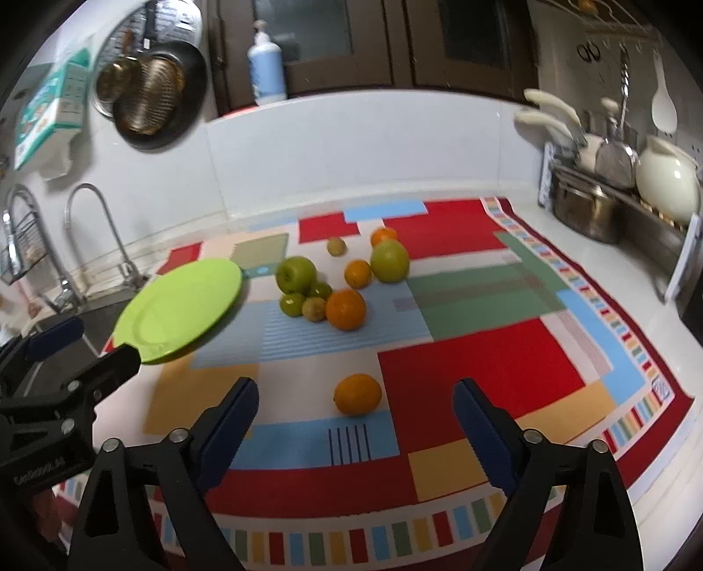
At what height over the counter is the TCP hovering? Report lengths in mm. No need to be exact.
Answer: The drop is 84 mm.
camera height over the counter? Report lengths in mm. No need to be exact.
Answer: The camera is at 194 mm.
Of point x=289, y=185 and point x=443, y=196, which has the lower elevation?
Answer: It's point x=443, y=196.
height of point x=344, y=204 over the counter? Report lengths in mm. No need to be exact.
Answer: Its height is 27 mm.
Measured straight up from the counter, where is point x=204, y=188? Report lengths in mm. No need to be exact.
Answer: It's 117 mm up.
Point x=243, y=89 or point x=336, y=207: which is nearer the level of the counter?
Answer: It's point x=336, y=207.
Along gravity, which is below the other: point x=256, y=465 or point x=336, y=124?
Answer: Point x=256, y=465 is lower.
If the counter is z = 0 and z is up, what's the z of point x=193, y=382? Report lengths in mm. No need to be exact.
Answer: It's 0 mm up.
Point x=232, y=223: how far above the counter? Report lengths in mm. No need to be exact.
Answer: It's 31 mm up.
